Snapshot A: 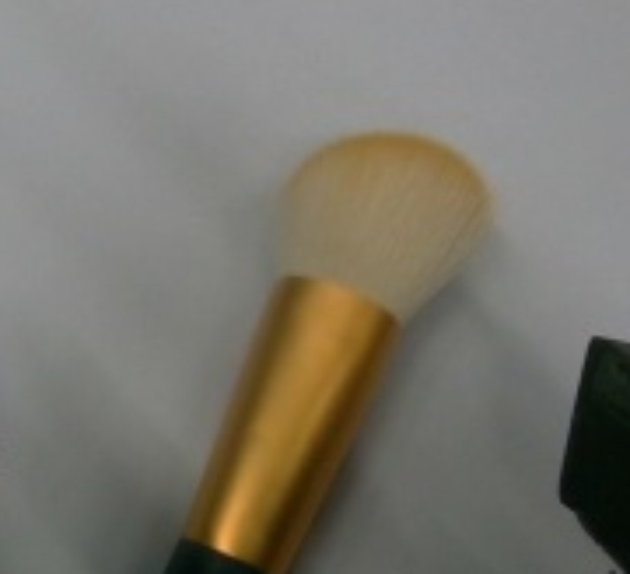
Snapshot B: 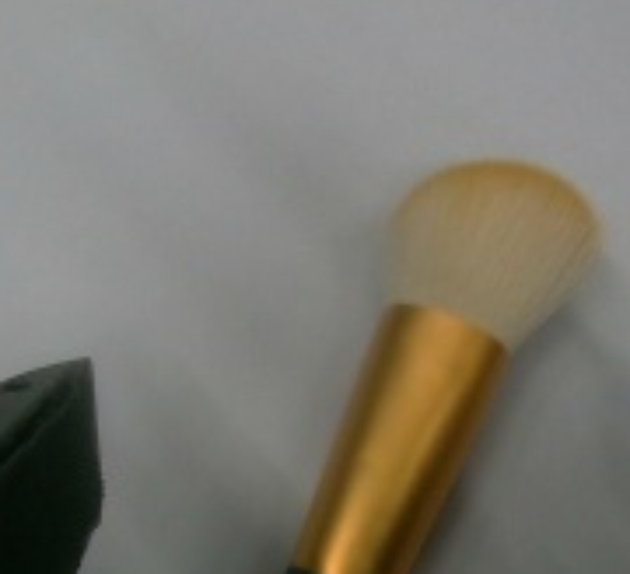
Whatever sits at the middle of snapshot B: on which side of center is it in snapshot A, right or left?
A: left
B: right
A
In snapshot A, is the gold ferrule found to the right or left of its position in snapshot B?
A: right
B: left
B
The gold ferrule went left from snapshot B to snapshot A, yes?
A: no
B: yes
B
